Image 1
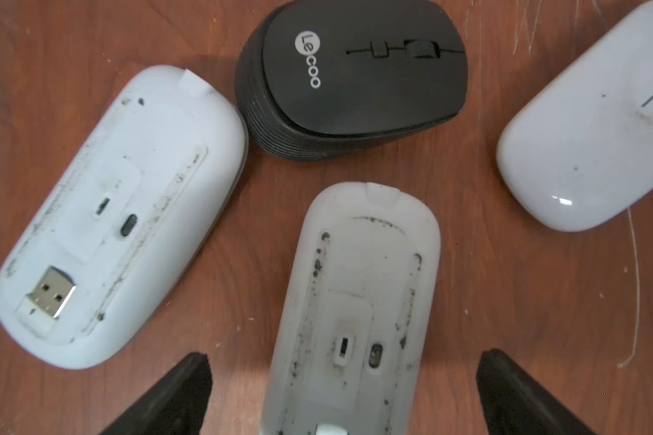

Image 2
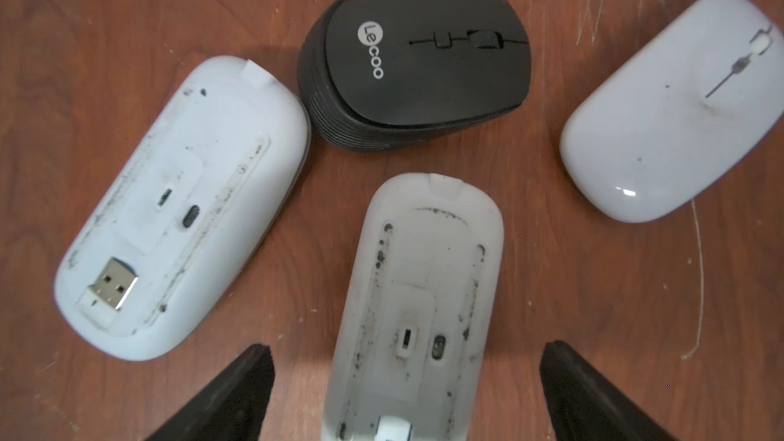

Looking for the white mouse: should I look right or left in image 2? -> right
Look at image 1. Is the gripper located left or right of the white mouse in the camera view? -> left
